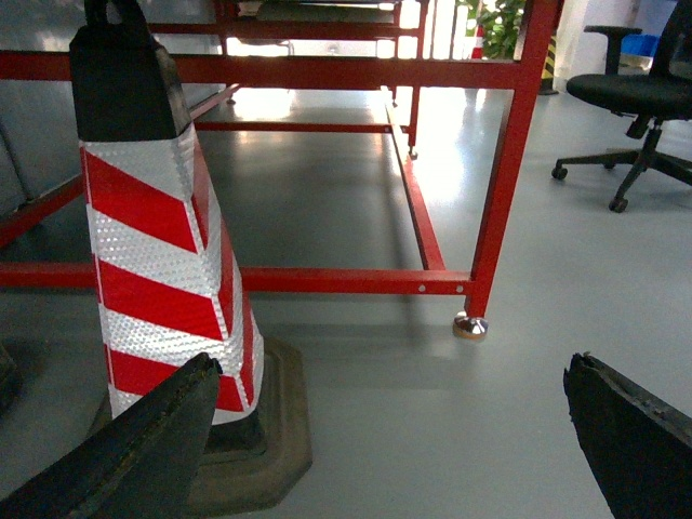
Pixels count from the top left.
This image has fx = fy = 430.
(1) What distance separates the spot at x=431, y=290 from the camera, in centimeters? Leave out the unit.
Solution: 93.2
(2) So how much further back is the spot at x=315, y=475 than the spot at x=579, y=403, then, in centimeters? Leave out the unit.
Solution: 59.7
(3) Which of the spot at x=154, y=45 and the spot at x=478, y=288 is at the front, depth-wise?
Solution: spot at x=154, y=45
